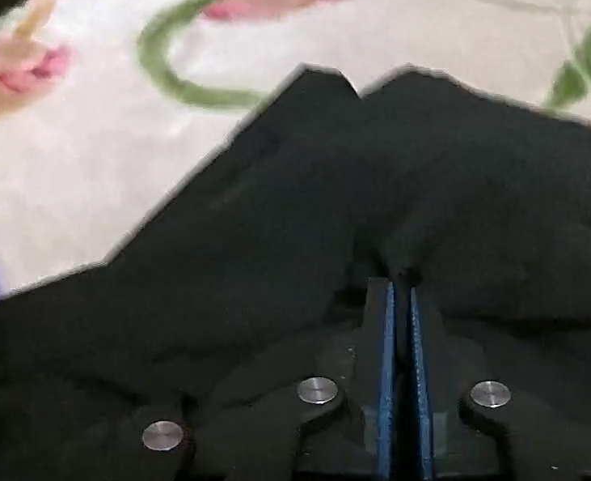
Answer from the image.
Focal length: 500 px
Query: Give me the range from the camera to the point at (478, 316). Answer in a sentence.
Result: Its depth is about 153 mm.
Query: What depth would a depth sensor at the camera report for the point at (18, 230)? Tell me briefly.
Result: Roughly 207 mm from the viewpoint.
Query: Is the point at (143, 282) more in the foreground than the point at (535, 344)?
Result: nope
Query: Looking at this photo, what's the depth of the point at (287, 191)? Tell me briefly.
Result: Estimated at 178 mm.
